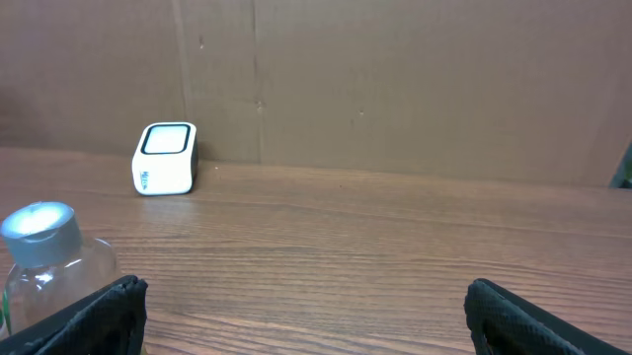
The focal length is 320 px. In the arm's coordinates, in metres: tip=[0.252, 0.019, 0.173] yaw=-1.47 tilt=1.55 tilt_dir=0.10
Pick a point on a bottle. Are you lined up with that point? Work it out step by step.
Bottle: pixel (66, 265)
Going straight down, the gripper lands: below the image
Error right in the image ≈ -0.137 m
Error up in the image ≈ 0.068 m
Image right, in the arm's axes = (cos(yaw), sin(yaw)) = (cos(-1.47), sin(-1.47)) = (0.101, -0.995)
Image up, in the arm's axes = (-sin(yaw), cos(yaw)) = (0.995, 0.101)
Move = error right * image right + error up * image up = -0.137 * (0.101, -0.995) + 0.068 * (0.995, 0.101) = (0.054, 0.143) m
Goal = tip + move = (0.252, 0.019) + (0.054, 0.143) = (0.306, 0.162) m
Distance to move = sqrt(0.054^2 + 0.143^2) = 0.153 m
Lined up (within 0.02 m)? 0.153 >= 0.02, so no
